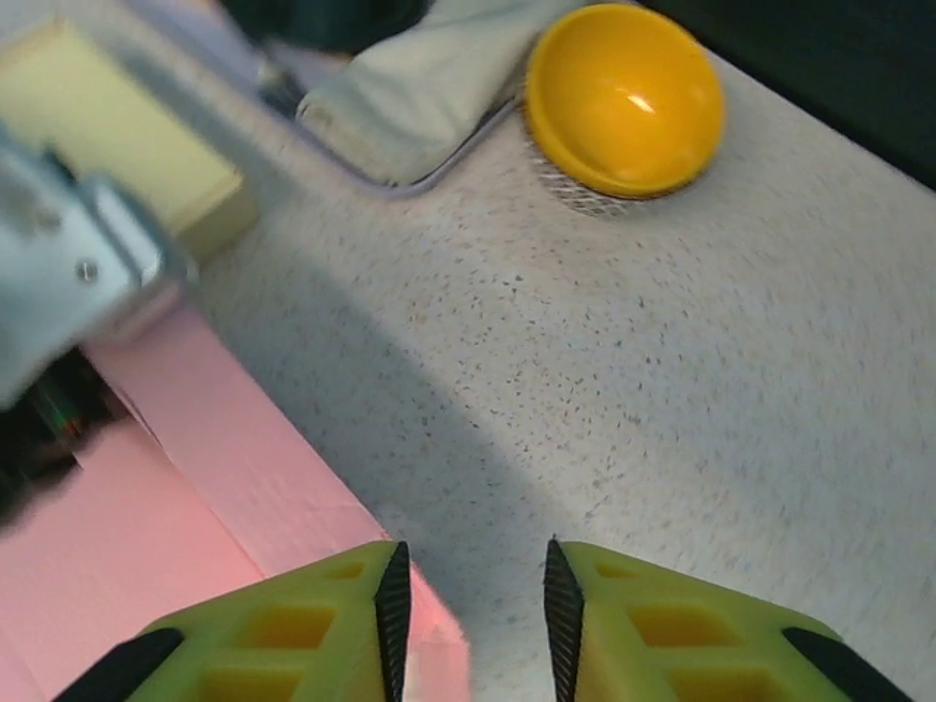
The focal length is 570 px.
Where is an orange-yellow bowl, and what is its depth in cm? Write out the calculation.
Position in the image: (626, 98)
Endpoints: (537, 47), (713, 157)
Size in pixels = sqrt((713 - 537)**2 + (157 - 47)**2) = 208 px
True size ~ 11.2 cm
Depth = focal length * true size / size in pixels = 570 * 11.2 / 208 = 30.7 cm
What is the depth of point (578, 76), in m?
0.327
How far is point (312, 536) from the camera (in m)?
0.198
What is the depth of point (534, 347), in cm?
33.8
